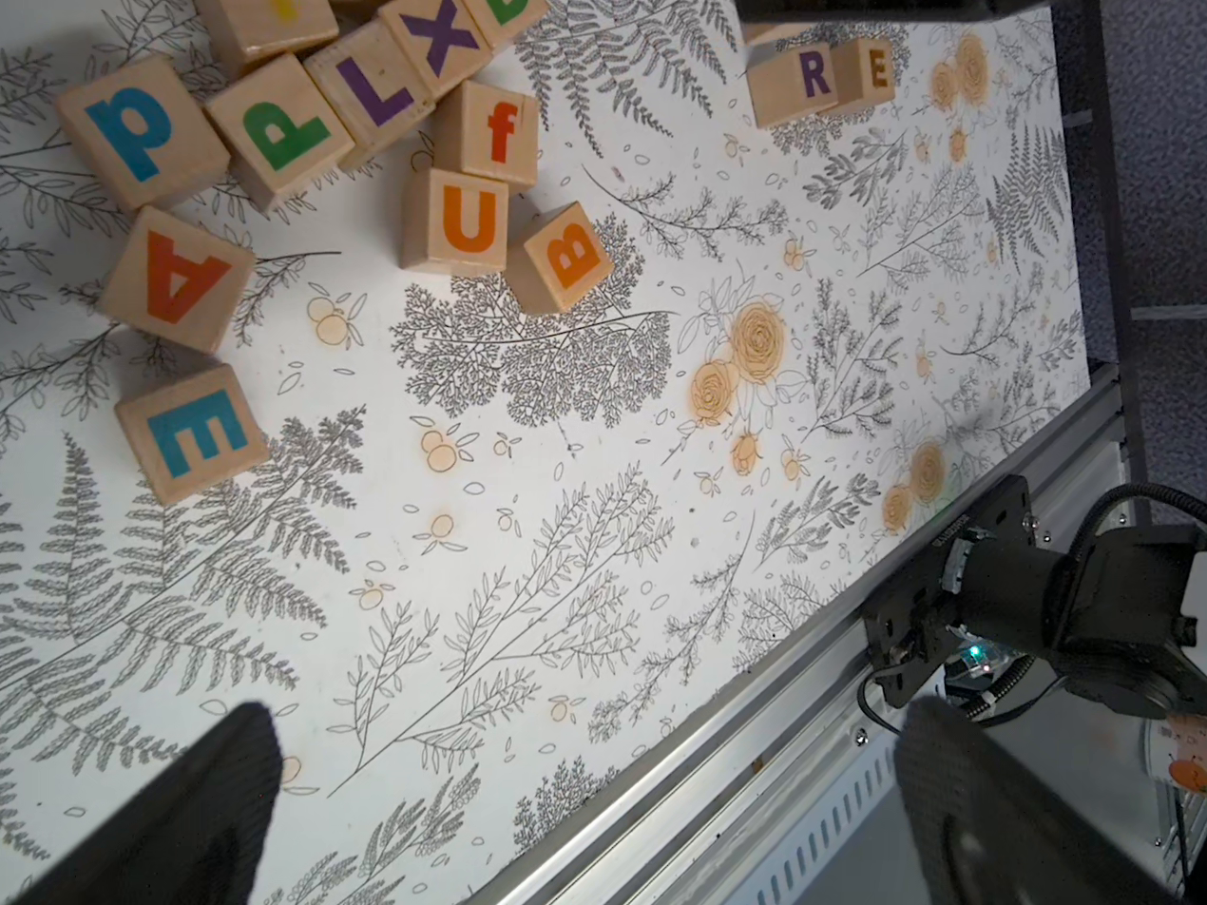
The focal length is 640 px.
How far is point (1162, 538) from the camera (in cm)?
36.1
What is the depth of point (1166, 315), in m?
0.56
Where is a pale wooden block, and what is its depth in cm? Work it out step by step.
Position in the image: (182, 274)
Edge pixels: (154, 333), (201, 228)
Apparent span = √((201 - 154)² + (333 - 228)²) = 115 px
True span ≈ 2.9 cm
Depth = focal length × true span / apparent span = 640 × 2.9 / 115 = 16.1 cm
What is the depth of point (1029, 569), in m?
0.40
